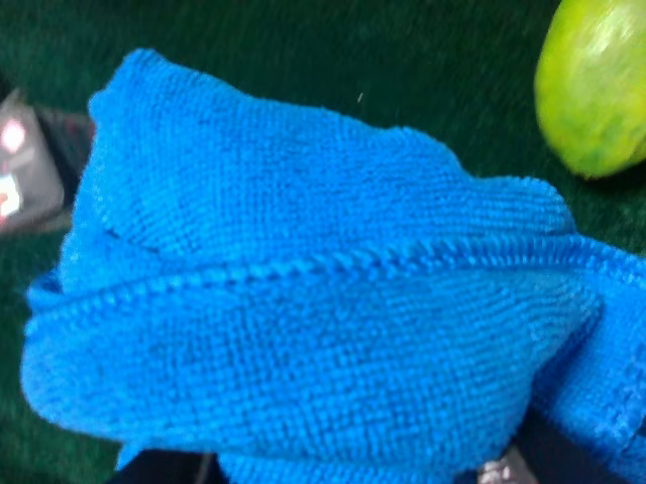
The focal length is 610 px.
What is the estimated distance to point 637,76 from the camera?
0.738 ft

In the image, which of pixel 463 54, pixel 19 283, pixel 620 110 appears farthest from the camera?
pixel 19 283

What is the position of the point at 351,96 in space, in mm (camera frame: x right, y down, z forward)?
(15, -73, 299)

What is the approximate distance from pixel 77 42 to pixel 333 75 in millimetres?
132

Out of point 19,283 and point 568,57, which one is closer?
point 568,57

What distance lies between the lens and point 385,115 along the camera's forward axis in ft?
0.977

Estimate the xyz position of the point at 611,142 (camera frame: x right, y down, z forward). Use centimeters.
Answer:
(11.5, -4.1, 24.3)

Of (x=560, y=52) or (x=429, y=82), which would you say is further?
(x=429, y=82)

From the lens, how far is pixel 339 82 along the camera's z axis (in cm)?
29.9

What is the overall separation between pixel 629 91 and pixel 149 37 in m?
0.220

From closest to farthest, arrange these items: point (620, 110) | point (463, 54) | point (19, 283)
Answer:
1. point (620, 110)
2. point (463, 54)
3. point (19, 283)

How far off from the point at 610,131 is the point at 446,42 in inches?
3.54

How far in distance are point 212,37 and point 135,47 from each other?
1.55 inches

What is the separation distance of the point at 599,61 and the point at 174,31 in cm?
19.6

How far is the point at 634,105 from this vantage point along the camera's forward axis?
231 millimetres

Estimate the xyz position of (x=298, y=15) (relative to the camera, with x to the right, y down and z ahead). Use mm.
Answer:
(-11, -112, 298)

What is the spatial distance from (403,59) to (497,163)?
0.067 meters

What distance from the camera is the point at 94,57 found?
312 millimetres

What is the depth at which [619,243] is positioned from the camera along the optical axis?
292 millimetres

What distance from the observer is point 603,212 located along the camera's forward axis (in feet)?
0.952

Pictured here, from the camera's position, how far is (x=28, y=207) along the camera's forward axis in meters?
0.241

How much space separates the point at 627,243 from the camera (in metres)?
0.291

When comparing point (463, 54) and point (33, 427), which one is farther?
point (33, 427)
